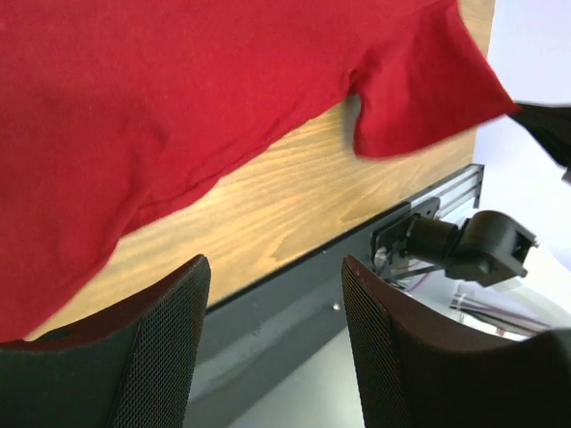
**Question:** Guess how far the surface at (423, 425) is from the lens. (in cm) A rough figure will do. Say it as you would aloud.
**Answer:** six centimetres

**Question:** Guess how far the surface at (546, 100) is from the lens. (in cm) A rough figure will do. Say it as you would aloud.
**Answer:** sixty-three centimetres

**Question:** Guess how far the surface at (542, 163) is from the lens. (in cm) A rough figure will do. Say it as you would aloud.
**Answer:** sixty-seven centimetres

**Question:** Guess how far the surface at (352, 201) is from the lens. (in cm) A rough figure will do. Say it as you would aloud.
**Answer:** forty-two centimetres

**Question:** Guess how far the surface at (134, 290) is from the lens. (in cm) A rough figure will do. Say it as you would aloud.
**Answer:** twenty-five centimetres

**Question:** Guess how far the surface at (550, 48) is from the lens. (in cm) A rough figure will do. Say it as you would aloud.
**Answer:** sixty centimetres

